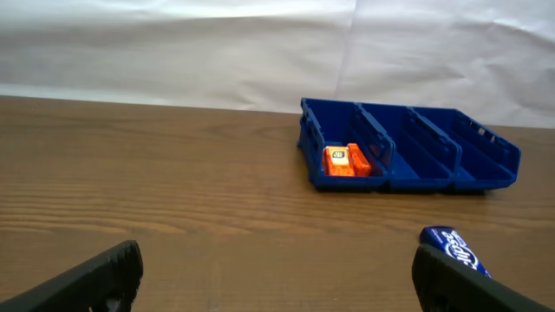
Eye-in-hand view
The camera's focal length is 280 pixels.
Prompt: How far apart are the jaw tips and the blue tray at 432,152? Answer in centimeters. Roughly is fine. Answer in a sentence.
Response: The gap from the gripper tips to the blue tray at 432,152 is around 41 cm.

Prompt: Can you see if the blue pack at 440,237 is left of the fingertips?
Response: No.

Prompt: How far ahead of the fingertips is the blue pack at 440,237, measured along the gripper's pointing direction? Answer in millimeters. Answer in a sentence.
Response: Depth-wise, along the approach, the blue pack at 440,237 lies in front of the fingers by 179 mm.

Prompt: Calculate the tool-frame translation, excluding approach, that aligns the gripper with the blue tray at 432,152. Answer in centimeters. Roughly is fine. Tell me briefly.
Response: Move the gripper 22 cm right and 11 cm down.

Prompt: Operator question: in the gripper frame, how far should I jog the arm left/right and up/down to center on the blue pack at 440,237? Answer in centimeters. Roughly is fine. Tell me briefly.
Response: The gripper should go 18 cm right and 14 cm down.

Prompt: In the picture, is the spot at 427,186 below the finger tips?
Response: No.

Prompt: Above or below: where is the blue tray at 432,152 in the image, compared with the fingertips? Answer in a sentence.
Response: The blue tray at 432,152 appears above the fingertips in the image.

